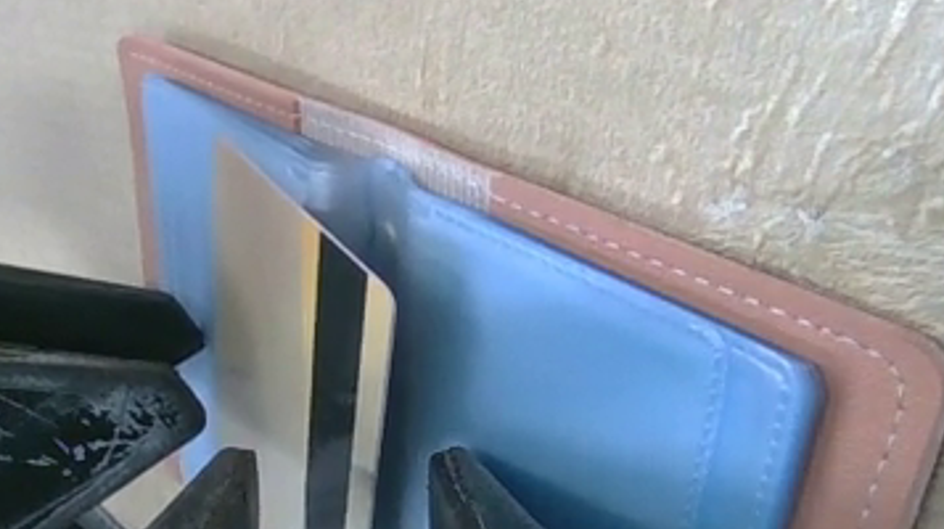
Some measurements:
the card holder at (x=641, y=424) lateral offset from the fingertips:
Right by 34 millimetres.
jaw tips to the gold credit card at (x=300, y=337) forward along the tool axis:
22 millimetres.
